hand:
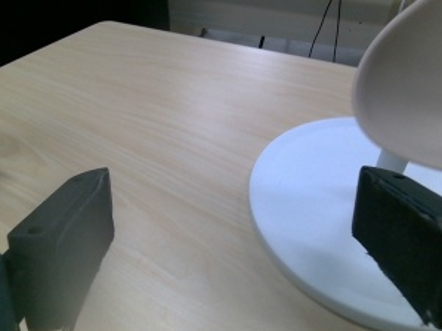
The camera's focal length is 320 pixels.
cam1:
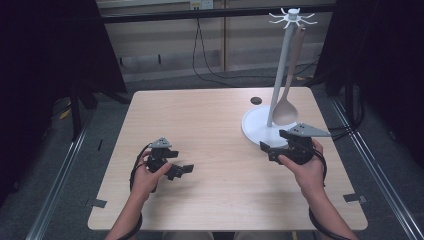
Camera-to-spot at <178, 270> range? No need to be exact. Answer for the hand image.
roughly 23 centimetres
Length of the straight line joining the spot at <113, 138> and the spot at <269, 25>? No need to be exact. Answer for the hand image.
roughly 136 centimetres
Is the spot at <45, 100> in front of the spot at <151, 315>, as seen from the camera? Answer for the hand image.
no
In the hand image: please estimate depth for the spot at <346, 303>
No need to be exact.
roughly 20 centimetres
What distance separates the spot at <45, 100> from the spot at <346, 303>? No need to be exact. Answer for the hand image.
roughly 43 centimetres
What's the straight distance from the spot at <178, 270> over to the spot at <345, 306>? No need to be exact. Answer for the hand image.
roughly 11 centimetres
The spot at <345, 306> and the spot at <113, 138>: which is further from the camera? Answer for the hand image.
the spot at <113, 138>
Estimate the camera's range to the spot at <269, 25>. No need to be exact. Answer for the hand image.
roughly 151 centimetres
